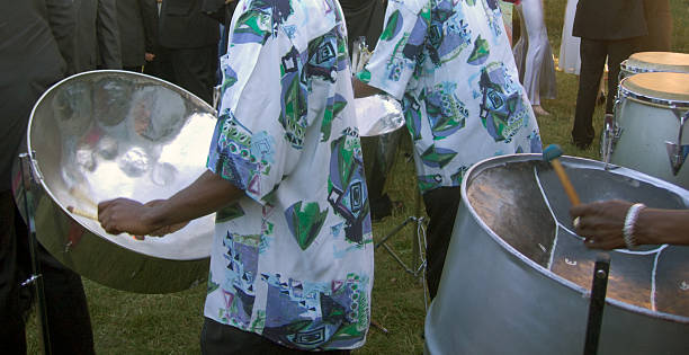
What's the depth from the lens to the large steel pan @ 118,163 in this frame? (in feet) 9.5 ft
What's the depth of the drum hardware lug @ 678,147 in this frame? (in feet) 11.1 ft
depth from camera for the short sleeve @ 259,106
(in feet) 7.4 ft
